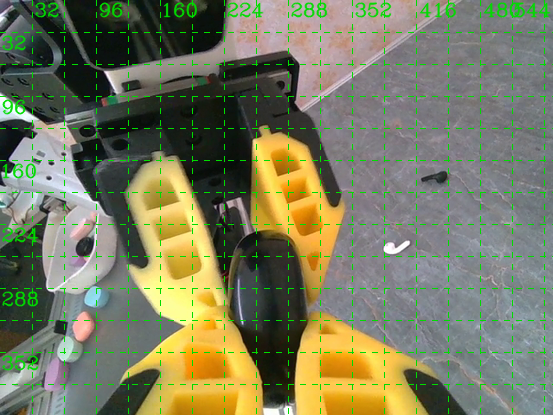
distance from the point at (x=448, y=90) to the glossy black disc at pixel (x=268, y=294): 53.8 cm
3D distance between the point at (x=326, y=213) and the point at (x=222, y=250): 41.4 cm
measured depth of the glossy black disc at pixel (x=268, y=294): 8.2 cm
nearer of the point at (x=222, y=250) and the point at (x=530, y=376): the point at (x=530, y=376)
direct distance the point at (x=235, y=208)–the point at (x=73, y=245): 50.3 cm
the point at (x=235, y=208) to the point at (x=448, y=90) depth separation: 12.2 cm
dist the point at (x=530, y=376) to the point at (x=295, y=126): 33.4 cm
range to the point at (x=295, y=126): 13.2 cm
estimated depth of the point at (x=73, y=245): 85.1 cm
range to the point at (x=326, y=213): 12.3 cm
